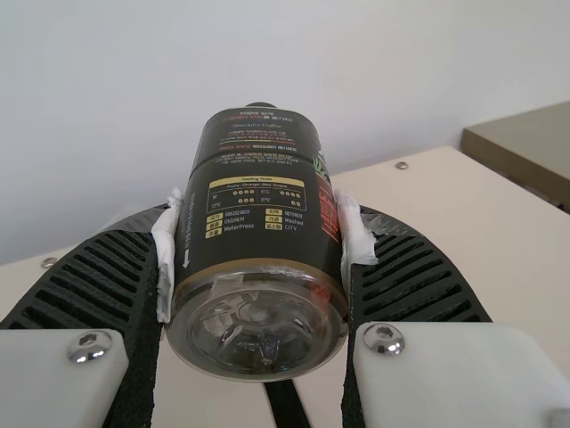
Which one is deeper in the image, point (329, 262) or point (401, 112)?
1: point (401, 112) 2: point (329, 262)
1: point (401, 112)

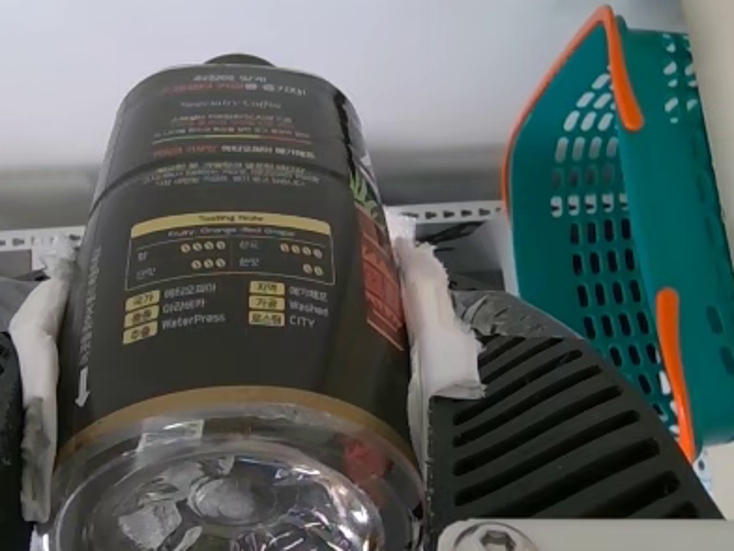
Which one is deeper in the image, point (673, 182) or point (32, 150)?
1: point (32, 150) 2: point (673, 182)
1: point (32, 150)

